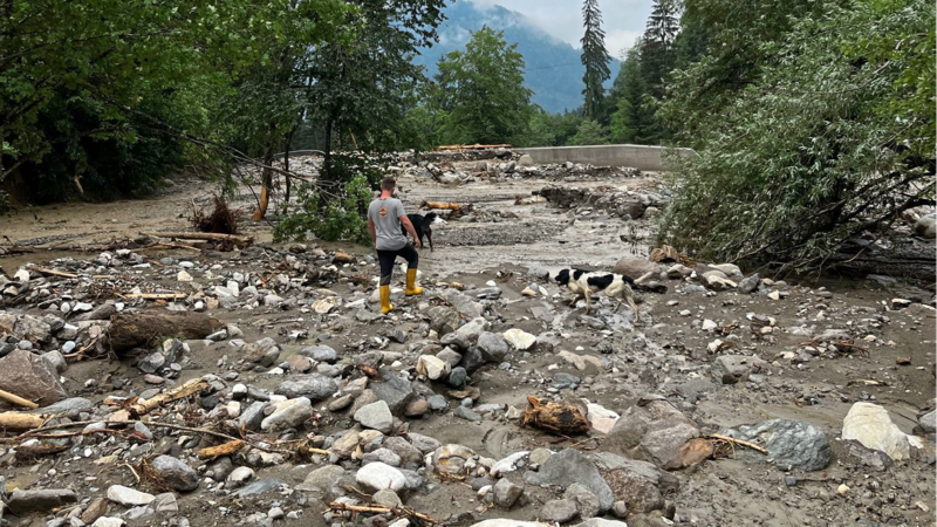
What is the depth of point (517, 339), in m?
6.46
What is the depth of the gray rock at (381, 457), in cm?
395.7
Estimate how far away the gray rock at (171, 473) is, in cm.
372.3
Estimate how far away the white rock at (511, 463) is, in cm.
399.4
